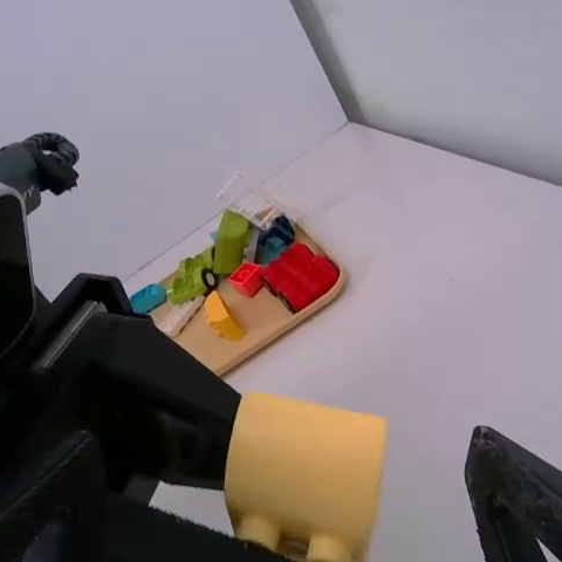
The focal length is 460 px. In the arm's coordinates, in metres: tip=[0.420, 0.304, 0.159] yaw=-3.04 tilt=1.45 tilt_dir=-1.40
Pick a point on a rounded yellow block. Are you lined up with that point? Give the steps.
Rounded yellow block: at (307, 463)
Spot straight below the gripper: (286, 459)
Error right in the picture ≈ 0.004 m
Error up in the picture ≈ -0.001 m
Picture right, in the arm's axes = (cos(yaw), sin(yaw)) = (cos(-3.04), sin(-3.04)) = (-0.995, -0.101)
Picture up, in the arm's axes = (-sin(yaw), cos(yaw)) = (0.101, -0.995)
Move = error right * picture right + error up * picture up = 0.004 * (-0.995, -0.101) + (-0.001) * (0.101, -0.995) = (-0.004, 0.001) m
New position = tip + move = (0.420, 0.304) + (-0.004, 0.001) = (0.416, 0.305) m
Length of the move = sqrt((-0.004)^2 + 0.001^2) = 0.004 m
Lined up (within 0.02 m)? 0.004 < 0.02, so yes
